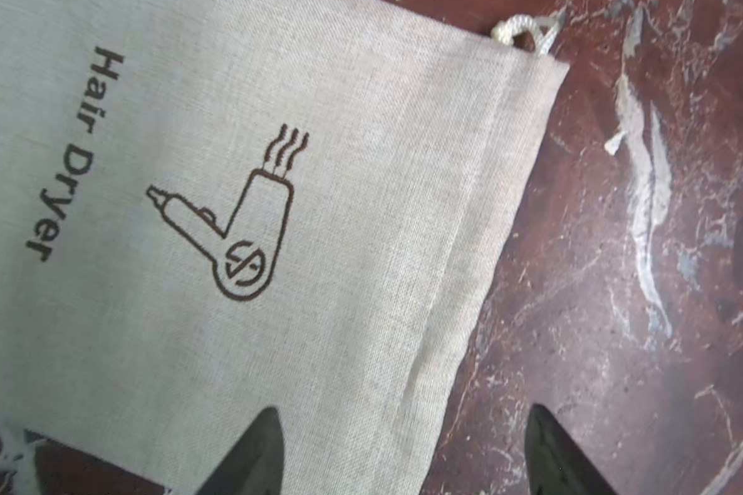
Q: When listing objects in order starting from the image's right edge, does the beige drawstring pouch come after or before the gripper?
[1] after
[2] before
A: [1]
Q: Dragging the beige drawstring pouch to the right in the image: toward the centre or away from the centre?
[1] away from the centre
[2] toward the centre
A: [2]
